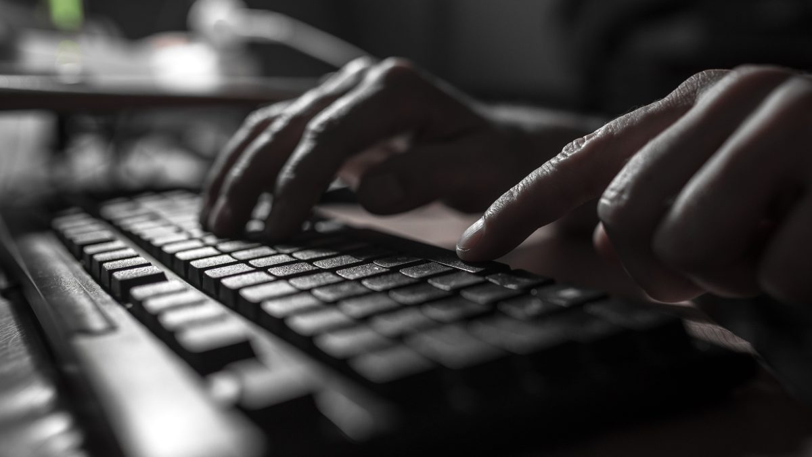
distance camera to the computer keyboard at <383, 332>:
32 cm
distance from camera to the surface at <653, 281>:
40 cm
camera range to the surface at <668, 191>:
38 cm
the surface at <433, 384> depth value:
30 cm
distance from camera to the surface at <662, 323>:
34 cm
